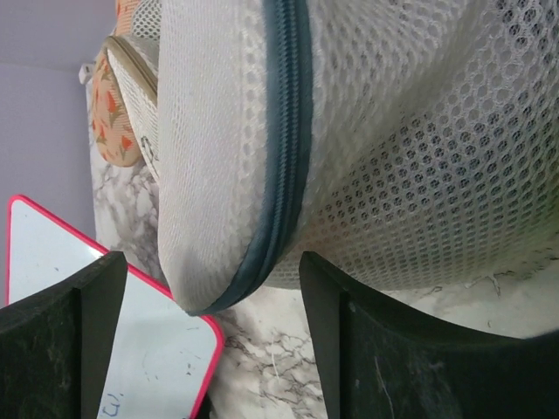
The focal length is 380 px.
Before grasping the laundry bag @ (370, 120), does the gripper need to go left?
no
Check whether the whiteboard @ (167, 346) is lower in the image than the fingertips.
yes
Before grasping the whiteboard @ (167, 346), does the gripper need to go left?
yes
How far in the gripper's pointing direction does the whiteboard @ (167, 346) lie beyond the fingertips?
57 mm
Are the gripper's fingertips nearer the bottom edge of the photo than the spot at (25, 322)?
no
